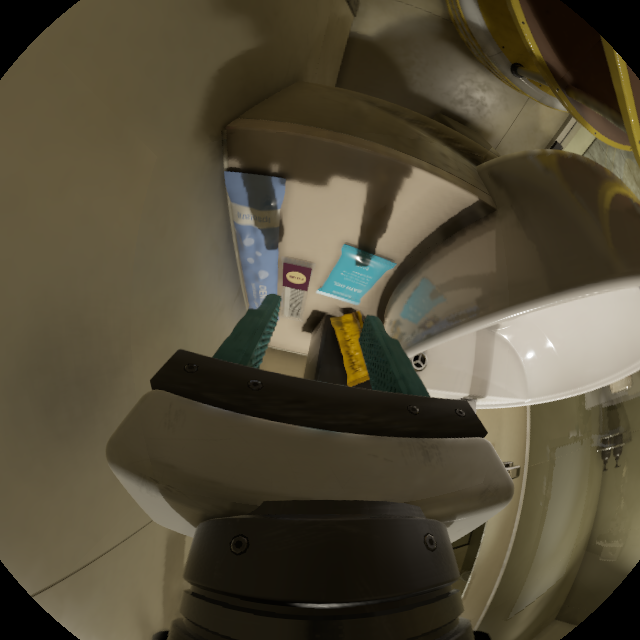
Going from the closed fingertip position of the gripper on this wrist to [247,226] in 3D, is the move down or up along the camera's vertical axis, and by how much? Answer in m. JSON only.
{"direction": "up", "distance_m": 0.076}

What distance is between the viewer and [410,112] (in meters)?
0.206

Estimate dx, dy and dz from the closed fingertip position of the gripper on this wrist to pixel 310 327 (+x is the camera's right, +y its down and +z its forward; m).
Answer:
(-0.016, 0.012, 0.187)

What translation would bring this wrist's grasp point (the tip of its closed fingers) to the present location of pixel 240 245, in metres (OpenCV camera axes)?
(-0.074, -0.068, 0.021)

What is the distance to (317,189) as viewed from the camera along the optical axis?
15.3cm

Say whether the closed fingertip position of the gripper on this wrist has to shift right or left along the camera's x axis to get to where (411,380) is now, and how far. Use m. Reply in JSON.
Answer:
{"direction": "right", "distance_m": 0.042}

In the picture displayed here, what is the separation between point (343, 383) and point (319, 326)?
0.298 ft

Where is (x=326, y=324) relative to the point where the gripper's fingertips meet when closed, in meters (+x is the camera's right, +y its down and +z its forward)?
(0.007, 0.007, 0.127)

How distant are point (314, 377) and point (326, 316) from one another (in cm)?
8.3

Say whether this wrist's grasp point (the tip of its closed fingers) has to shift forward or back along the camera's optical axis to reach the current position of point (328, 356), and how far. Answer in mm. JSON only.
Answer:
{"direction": "forward", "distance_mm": 111}

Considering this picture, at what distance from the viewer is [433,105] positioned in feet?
1.735

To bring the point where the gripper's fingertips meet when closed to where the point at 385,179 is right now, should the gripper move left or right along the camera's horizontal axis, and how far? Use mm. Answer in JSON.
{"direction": "right", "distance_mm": 42}

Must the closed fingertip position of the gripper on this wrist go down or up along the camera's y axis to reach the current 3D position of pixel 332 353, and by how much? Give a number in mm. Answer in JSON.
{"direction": "down", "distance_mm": 43}

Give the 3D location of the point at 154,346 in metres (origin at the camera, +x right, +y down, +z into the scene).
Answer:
(-0.095, 0.015, 0.116)

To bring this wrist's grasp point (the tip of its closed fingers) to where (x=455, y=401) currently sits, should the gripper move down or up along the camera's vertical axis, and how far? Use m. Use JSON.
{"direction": "down", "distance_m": 0.032}

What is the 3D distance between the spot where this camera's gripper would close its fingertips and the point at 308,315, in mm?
152

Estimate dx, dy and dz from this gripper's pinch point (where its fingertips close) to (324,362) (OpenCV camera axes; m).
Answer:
(0.004, 0.053, 0.106)

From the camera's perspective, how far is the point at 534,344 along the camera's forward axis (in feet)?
1.109

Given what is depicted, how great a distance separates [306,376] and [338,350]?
6.5cm

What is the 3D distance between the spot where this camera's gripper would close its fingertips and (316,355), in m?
0.130
